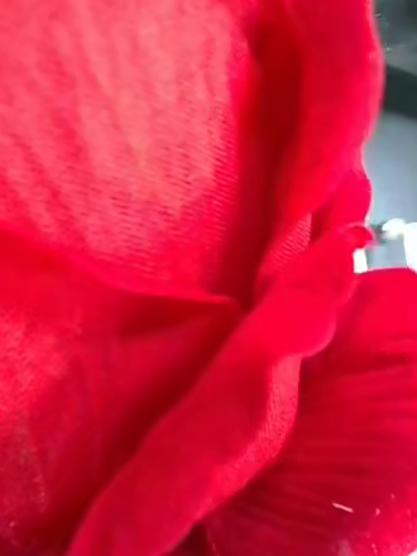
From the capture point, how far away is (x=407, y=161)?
5.064 ft

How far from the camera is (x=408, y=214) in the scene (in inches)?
59.13

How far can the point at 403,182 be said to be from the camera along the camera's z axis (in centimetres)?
151.8

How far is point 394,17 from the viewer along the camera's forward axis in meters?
1.485

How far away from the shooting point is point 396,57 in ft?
4.779

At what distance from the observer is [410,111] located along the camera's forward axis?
5.224 feet

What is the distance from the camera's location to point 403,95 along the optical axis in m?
1.533
